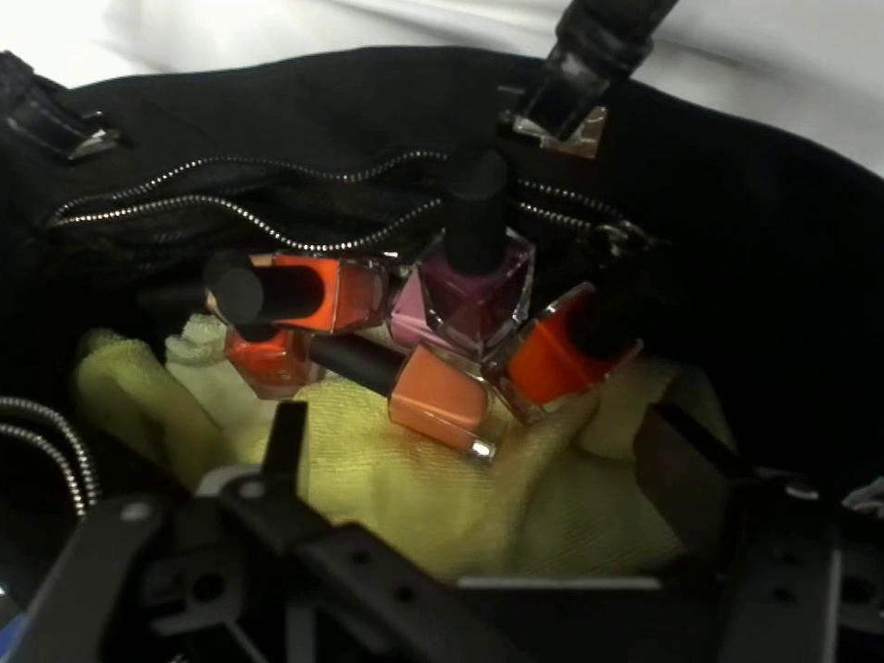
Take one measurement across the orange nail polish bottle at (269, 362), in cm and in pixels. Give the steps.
True span ≈ 3.0 cm
Edges: (231, 362), (312, 362)
Span in the image = 312 − 231 = 81 px
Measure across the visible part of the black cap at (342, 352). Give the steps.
True span ≈ 3.4 cm
Edges: (312, 339), (397, 376)
Span in the image = √((397 − 312)² + (376 − 339)²) = 93 px
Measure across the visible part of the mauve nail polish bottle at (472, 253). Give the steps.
True span ≈ 3.2 cm
Edges: (427, 250), (533, 259)
Span in the image = √((533 − 427)² + (259 − 250)²) = 106 px
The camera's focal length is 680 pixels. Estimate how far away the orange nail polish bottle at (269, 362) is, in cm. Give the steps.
Distance = focal length × true span ÷ span in the image = 680 × 3.0 ÷ 81 = 25.2 cm
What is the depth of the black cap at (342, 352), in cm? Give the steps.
Distance = focal length × true span ÷ span in the image = 680 × 3.4 ÷ 93 = 24.9 cm
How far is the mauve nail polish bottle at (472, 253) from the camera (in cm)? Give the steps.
Distance = focal length × true span ÷ span in the image = 680 × 3.2 ÷ 106 = 20.5 cm
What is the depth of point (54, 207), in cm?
22.0
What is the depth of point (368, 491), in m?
0.24
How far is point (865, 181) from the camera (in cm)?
13.1
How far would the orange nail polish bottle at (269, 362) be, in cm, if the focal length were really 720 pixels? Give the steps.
Distance = focal length × true span ÷ span in the image = 720 × 3.0 ÷ 81 = 26.7 cm
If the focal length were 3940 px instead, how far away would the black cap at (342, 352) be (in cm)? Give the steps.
Distance = focal length × true span ÷ span in the image = 3940 × 3.4 ÷ 93 = 144.0 cm
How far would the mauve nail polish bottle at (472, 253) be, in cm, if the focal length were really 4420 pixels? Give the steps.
Distance = focal length × true span ÷ span in the image = 4420 × 3.2 ÷ 106 = 133.4 cm
